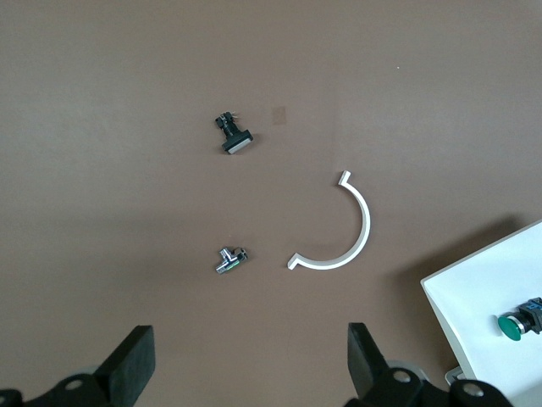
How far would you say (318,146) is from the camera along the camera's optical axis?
0.56 meters

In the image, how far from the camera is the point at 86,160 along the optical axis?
0.56 m

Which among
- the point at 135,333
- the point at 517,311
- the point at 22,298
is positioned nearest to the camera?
the point at 135,333

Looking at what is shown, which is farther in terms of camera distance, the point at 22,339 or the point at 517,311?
the point at 22,339

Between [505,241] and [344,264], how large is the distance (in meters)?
0.25

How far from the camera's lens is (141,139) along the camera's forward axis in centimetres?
56.0

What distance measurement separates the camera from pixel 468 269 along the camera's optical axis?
512 millimetres

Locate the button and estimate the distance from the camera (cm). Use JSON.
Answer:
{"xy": [518, 322], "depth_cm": 49.5}

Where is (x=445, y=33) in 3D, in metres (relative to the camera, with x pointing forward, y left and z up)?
(0.541, -0.287, 0.289)

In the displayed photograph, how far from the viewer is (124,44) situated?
54.1cm

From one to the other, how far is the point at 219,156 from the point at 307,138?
6.05 inches

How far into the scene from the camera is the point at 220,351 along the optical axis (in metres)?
0.61

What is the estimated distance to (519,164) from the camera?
56.5cm

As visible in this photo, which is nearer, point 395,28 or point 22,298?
point 395,28

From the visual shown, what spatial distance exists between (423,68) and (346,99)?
0.451 feet

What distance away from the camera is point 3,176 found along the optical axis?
1.860 ft

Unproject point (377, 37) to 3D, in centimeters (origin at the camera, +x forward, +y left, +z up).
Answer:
(54.1, -17.2, 28.1)

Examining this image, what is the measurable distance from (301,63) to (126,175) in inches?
14.00
